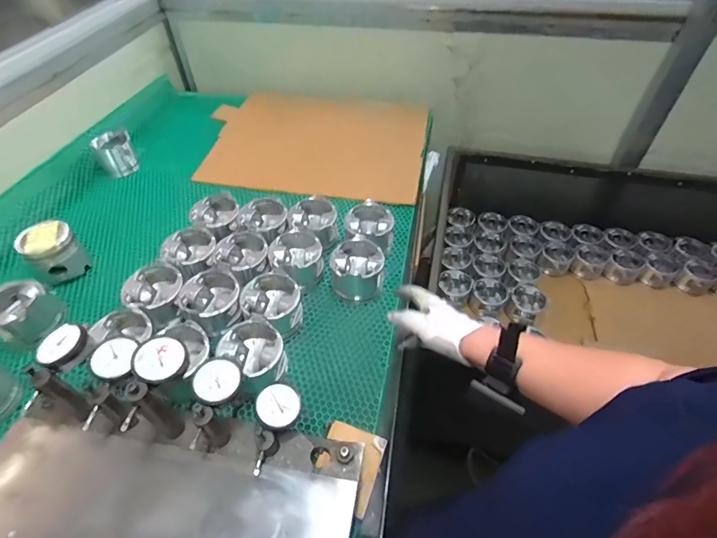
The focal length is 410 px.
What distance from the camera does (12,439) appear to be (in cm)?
49.4

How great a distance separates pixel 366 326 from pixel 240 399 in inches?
10.11

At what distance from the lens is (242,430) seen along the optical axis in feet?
1.65

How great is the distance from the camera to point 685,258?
4.965 ft

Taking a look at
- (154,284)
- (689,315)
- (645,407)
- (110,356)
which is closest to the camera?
(645,407)

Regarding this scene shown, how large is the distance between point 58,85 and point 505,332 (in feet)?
3.90

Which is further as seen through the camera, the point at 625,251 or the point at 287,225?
the point at 625,251

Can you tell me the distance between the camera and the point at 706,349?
1.50 meters

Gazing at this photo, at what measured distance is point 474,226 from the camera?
1.60m

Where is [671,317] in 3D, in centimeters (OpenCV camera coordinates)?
(116.1, 18.1, 150.1)

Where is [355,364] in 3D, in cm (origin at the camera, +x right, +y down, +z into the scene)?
(-0.6, 16.9, 71.2)

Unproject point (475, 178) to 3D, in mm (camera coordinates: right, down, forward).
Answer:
(488, -377, 1685)

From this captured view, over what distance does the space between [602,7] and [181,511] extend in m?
1.79

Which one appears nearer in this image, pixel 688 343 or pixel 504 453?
pixel 504 453

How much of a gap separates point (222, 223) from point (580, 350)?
2.273 ft

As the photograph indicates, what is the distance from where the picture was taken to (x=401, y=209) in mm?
1017

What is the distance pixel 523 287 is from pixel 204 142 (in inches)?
44.42

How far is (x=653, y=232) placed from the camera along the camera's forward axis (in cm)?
161.3

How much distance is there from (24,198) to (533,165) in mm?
1585

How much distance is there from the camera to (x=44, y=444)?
48.7 centimetres

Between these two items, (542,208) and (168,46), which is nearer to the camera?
(168,46)

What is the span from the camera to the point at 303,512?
1.414 ft

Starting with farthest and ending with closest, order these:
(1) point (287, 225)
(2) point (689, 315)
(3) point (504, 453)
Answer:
(2) point (689, 315)
(3) point (504, 453)
(1) point (287, 225)
